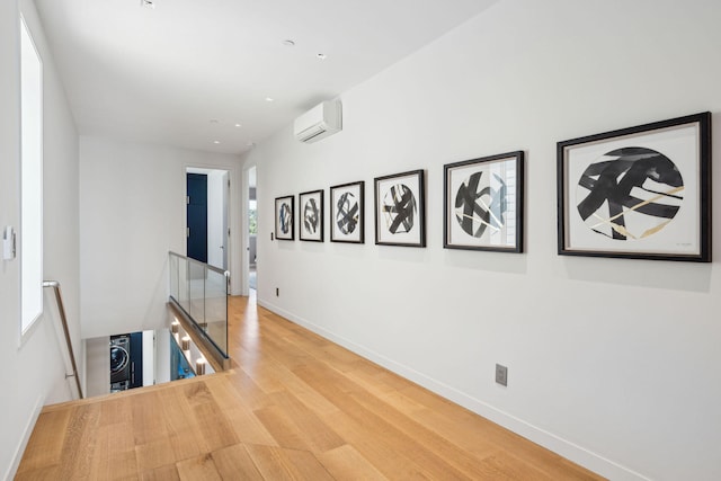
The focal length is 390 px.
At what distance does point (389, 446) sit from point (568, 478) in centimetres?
94

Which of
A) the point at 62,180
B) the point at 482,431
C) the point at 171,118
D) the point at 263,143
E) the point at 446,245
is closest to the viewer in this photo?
the point at 482,431

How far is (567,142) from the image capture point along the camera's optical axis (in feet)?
7.04

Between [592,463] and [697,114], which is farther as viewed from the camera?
[592,463]

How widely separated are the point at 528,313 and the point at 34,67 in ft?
12.3

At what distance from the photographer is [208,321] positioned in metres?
4.37

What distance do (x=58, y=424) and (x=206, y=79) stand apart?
10.2 ft

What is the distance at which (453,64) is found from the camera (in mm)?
2891

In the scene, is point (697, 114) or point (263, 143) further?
point (263, 143)

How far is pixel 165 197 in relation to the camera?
23.1 feet

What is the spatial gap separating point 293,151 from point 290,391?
11.0ft

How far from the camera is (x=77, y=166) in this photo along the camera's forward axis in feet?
20.0

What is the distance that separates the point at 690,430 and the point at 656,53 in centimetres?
170

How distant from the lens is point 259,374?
344 centimetres

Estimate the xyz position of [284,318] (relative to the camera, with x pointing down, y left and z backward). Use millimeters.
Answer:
(1096, 1072, -5566)

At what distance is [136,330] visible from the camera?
6848 mm

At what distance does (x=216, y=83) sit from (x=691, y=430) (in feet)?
14.5

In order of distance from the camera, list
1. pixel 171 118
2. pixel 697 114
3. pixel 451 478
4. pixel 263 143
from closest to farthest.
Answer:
pixel 697 114
pixel 451 478
pixel 171 118
pixel 263 143

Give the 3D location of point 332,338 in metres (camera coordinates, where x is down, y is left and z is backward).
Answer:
(1.10, 0.31, -4.42)

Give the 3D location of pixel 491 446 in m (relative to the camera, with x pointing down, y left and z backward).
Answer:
(1.20, -0.77, -2.30)

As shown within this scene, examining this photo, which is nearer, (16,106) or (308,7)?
(16,106)

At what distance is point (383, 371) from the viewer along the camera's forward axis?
11.6 ft

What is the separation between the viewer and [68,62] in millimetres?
3523
